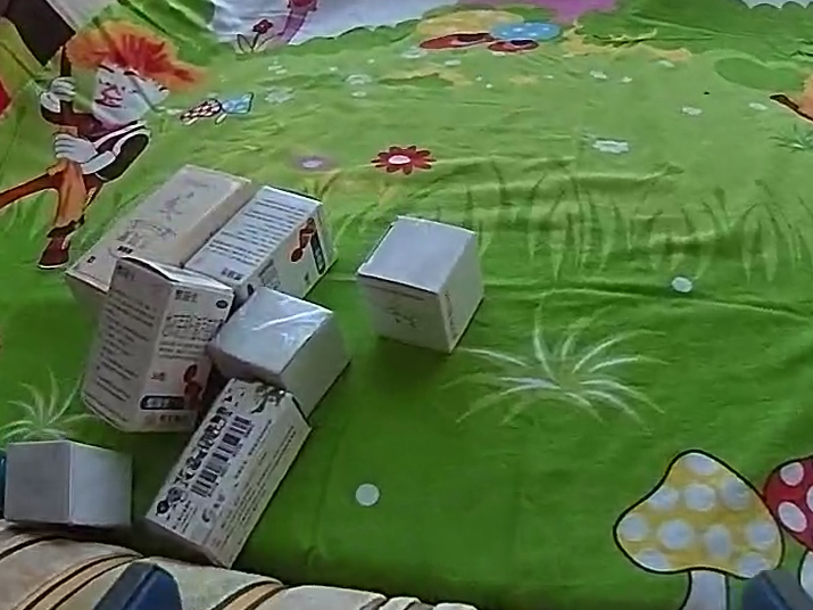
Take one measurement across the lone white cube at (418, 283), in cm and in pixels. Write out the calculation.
True size ~ 5.7 cm
Opposite edges: (405, 344), (433, 221)
Apparent size = sqrt((433 - 405)**2 + (344 - 221)**2) = 126 px
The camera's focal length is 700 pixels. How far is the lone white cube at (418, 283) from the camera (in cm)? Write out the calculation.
Distance = focal length * true size / apparent size = 700 * 5.7 / 126 = 31.7 cm
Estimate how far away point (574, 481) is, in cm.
27.2
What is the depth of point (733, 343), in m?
0.31
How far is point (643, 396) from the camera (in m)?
0.29
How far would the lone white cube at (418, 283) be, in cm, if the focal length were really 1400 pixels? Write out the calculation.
Distance = focal length * true size / apparent size = 1400 * 5.7 / 126 = 63.3 cm
